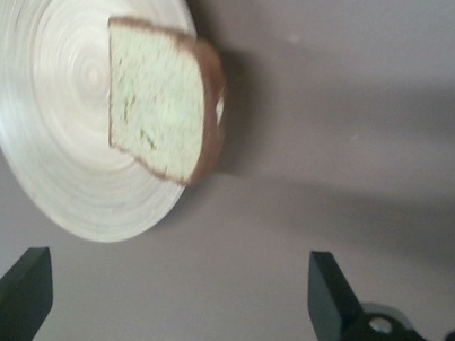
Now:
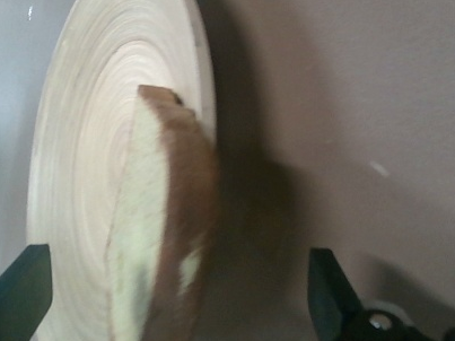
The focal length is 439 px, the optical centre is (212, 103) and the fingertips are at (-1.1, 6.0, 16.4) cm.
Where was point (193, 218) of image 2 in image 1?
[216, 83]
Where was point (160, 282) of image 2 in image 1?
[207, 120]
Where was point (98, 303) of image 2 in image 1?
[104, 181]
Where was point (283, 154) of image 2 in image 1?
[232, 44]
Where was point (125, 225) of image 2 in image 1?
[144, 110]
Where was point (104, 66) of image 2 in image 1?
[46, 6]
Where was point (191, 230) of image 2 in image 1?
[217, 89]
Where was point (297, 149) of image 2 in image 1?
[240, 39]
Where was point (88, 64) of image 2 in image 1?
[27, 8]
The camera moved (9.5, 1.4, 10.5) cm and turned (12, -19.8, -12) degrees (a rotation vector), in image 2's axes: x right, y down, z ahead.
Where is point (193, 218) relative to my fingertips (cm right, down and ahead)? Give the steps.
Match in image 1: (216, 83)
Lens distortion: small
Without the rotation = (216, 83) rotated by (-12, 19.8, 12) degrees = (369, 196)
Parallax in x = 369 - 193 = 176 px
Pixels from centre = 369 - 212 = 157 px
Depth = (focal length * move right - pixels from centre * move ahead) / parallax = (439 * 9.5 - 157 * 10.5) / 176 = (4170.5 - 1648.5) / 176 = 2522 / 176 = 14.3 cm
Right of the camera = (x - centre x) * depth / focal length = (193 - 212) * 14.3 / 439 = -0.6 cm
Down from the camera = (y - centre y) * depth / focal length = (218 - 103) * 14.3 / 439 = 3.7 cm
Offset = (right, down, depth) - fingertips = (-0.6, 3.7, 14.3) - (-1.1, 6.0, 16.4) = (0.5, -2.3, -2.1) cm
Between the fingers? no
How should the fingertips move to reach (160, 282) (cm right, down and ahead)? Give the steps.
Match in image 1: (207, 120)
Lens distortion: small
Without the rotation = (207, 120) rotated by (-12, 19.8, 12) degrees = (352, 234)
Parallax in x = 352 - 160 = 192 px
Pixels from centre = 352 - 212 = 140 px
Depth = (focal length * move right - pixels from centre * move ahead) / parallax = (439 * 9.5 - 140 * 10.5) / 192 = (4170.5 - 1470) / 192 = 2700.5 / 192 = 14.1 cm
Right of the camera = (x - centre x) * depth / focal length = (160 - 212) * 14.1 / 439 = -1.7 cm
Down from the camera = (y - centre y) * depth / focal length = (282 - 103) * 14.1 / 439 = 5.7 cm
Offset = (right, down, depth) - fingertips = (-1.7, 5.7, 14.1) - (-1.1, 6.0, 16.4) = (-0.6, -0.3, -2.3) cm
Between the fingers? yes
